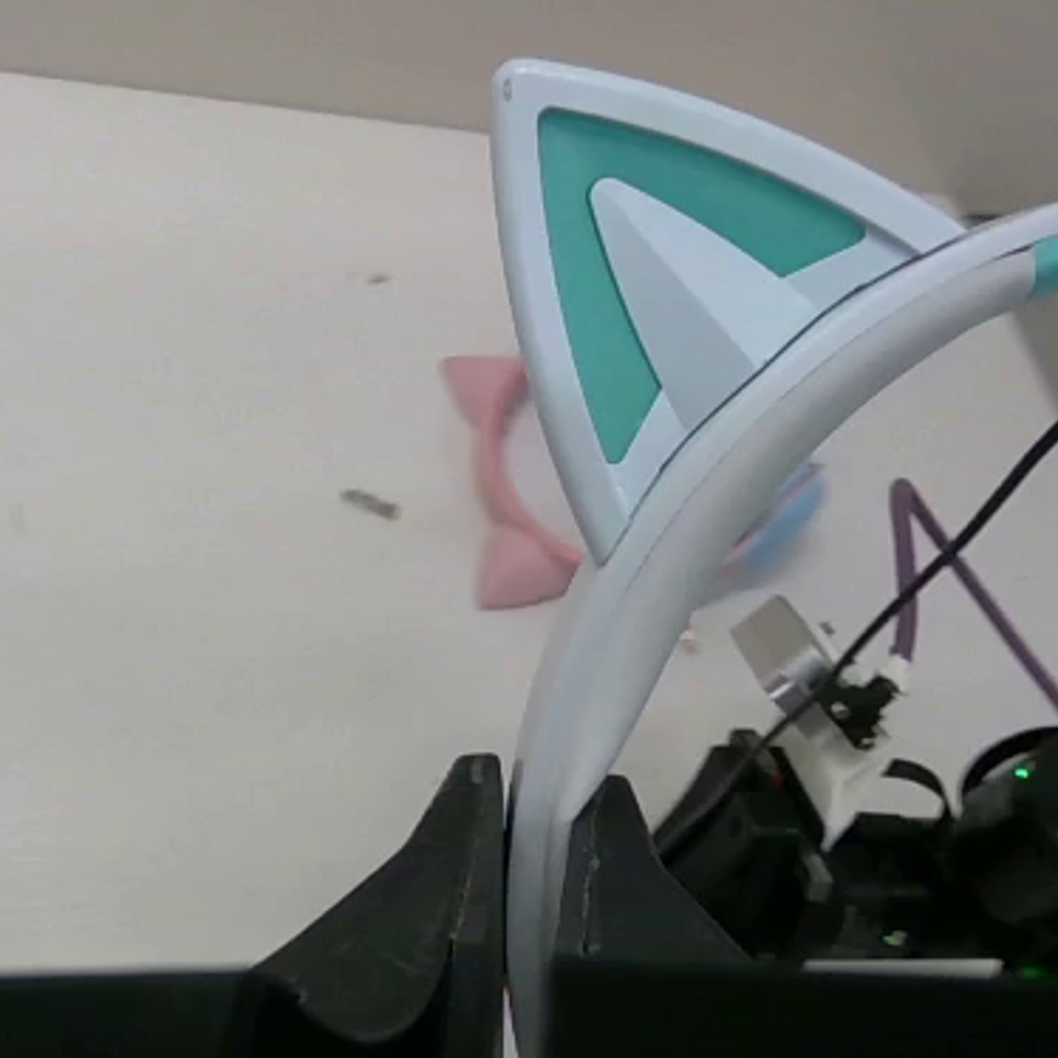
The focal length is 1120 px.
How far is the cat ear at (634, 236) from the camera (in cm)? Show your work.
Real size: about 3.9 cm
Edge pixels: (495, 86), (756, 369)
Size in the image = sqrt((756 - 495)^2 + (369 - 86)^2) = 385 px
Depth = focal length * real size / size in the image = 1120 * 3.9 / 385 = 11.3 cm
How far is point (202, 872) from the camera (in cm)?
48.9
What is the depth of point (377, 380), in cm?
64.5
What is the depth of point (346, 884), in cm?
50.9
